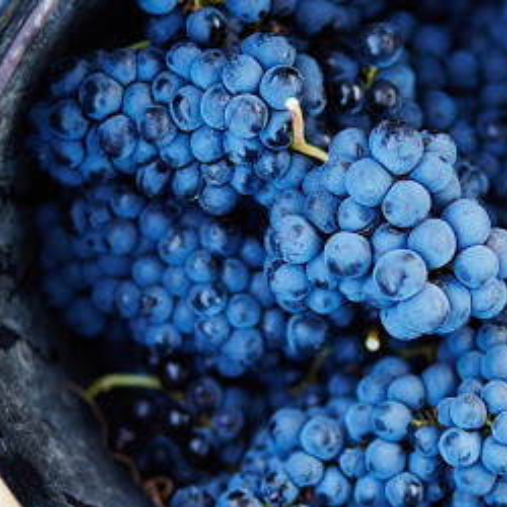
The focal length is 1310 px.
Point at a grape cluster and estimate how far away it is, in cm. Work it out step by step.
Position in the image: (169, 280)
Opposite edges: (39, 224), (323, 345)
Apparent size = √((323 - 39)² + (345 - 224)²) = 309 px
True size ≈ 11.2 cm
Distance = focal length · true size / apparent size = 1310 · 11.2 / 309 = 47.5 cm
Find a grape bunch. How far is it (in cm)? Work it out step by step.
Position in the image: (179, 120)
Opposite edges: (33, 128), (323, 106)
Apparent size = √((323 - 33)² + (128 - 106)²) = 291 px
True size ≈ 9.9 cm
Distance = focal length · true size / apparent size = 1310 · 9.9 / 291 = 44.6 cm
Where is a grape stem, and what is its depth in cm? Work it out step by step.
Position in the image: (122, 384)
Opposite edges: (88, 388), (159, 380)
Apparent size = √((159 - 88)² + (388 - 380)²) = 71 px
True size ≈ 2.8 cm
Distance = focal length · true size / apparent size = 1310 · 2.8 / 71 = 51.7 cm
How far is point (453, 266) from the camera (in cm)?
42.9
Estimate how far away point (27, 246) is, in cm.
48.7
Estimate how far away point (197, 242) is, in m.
0.473
